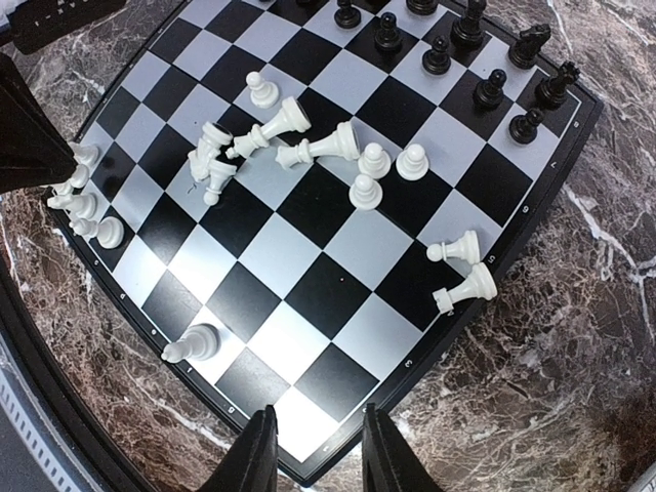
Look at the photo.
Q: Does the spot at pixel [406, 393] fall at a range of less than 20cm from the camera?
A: Yep
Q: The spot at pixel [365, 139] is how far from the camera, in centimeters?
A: 17cm
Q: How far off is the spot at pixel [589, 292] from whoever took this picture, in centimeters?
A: 16cm
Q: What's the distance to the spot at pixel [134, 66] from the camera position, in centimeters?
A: 21cm
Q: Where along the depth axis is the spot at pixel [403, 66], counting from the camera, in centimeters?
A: 17cm
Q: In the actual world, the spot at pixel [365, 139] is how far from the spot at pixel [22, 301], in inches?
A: 12in
